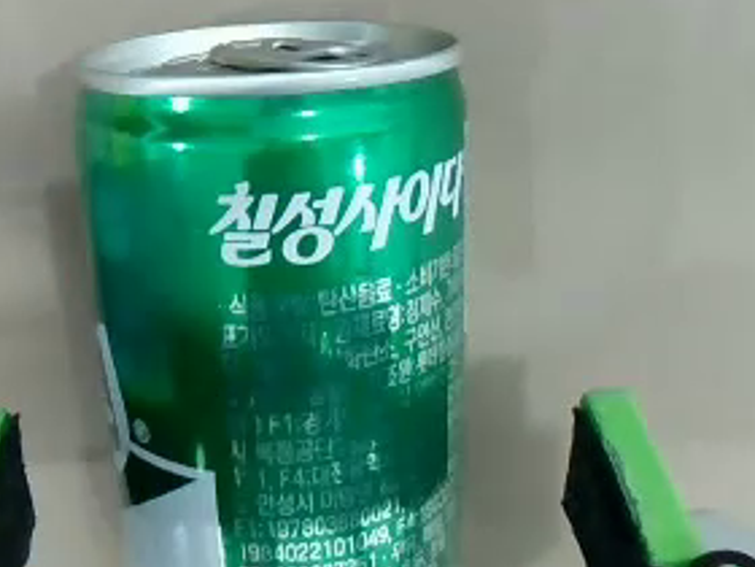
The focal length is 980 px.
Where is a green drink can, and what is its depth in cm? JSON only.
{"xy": [268, 166], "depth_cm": 10.8}
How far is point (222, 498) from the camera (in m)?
0.118
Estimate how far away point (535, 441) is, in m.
0.169
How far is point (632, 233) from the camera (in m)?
0.158
